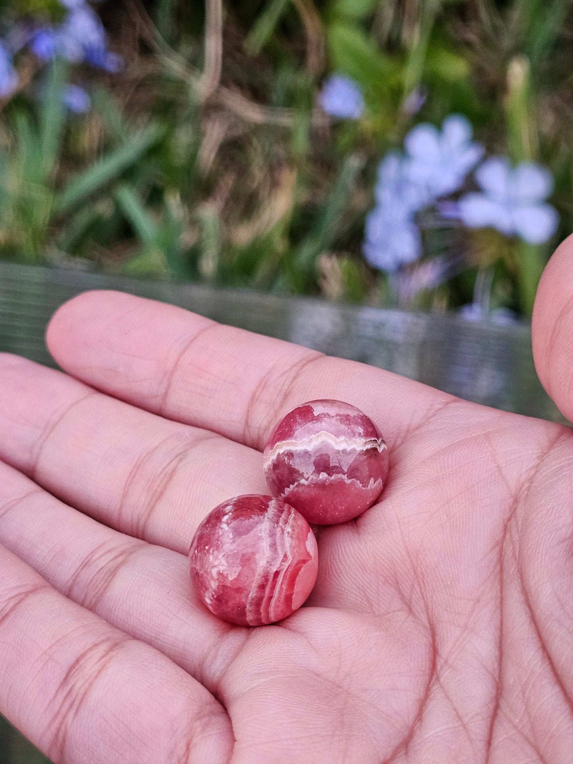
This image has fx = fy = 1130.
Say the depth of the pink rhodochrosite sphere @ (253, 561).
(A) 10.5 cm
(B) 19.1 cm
(B)
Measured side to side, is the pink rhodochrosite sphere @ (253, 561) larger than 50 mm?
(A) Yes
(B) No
(B)
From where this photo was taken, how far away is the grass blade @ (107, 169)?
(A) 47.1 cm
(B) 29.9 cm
(B)
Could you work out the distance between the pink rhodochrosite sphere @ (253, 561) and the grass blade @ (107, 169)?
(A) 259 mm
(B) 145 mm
(B)
